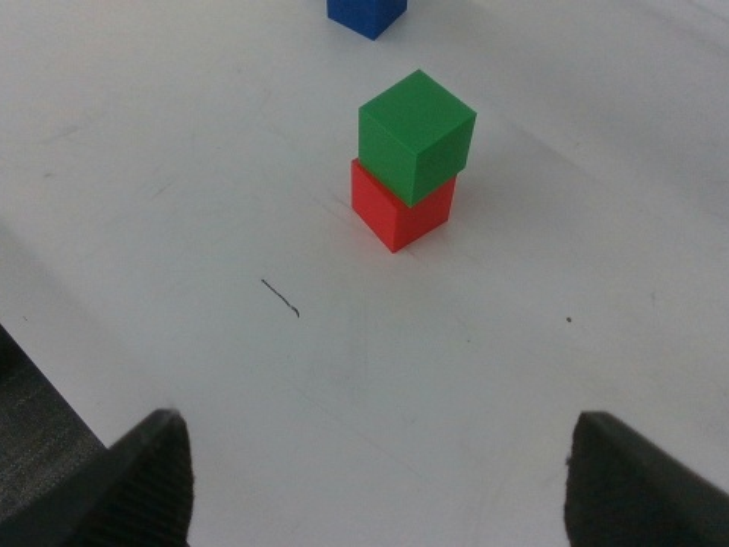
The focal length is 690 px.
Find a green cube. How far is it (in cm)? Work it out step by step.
Position in the image: (415, 119)
Opposite edges: (377, 176), (452, 94)
Size in the image = √((452 − 377)² + (176 − 94)²) = 111 px
Real size ≈ 6.8 cm
Depth = focal length × real size ÷ size in the image = 690 × 6.8 ÷ 111 = 42.3 cm
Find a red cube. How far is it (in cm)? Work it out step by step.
Position in the image: (398, 222)
Opposite edges: (352, 201), (446, 218)
Size in the image = √((446 − 352)² + (218 − 201)²) = 96 px
Real size ≈ 6.7 cm
Depth = focal length × real size ÷ size in the image = 690 × 6.7 ÷ 96 = 48.2 cm
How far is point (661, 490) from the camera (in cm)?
8.8
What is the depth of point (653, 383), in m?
0.428
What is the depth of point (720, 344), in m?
0.441
